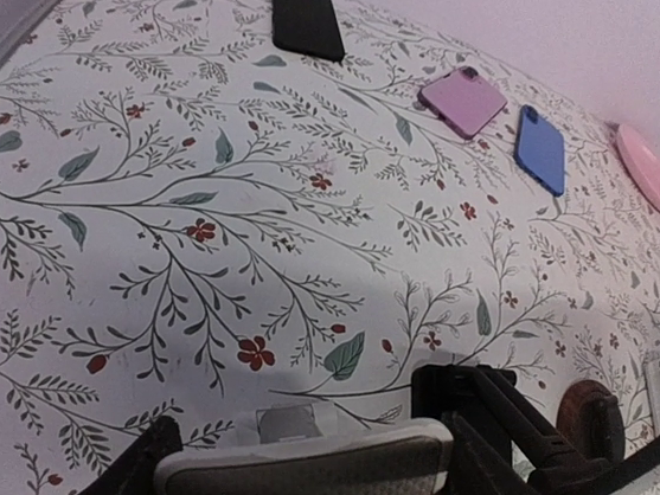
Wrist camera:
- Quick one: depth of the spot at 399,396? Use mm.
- 215 millimetres
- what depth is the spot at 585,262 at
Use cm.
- 35.3 centimetres
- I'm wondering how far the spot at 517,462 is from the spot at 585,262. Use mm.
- 231 millimetres
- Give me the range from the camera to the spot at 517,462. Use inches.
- 8.3 inches
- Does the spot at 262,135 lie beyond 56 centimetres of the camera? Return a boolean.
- false
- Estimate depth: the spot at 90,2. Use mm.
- 287 millimetres
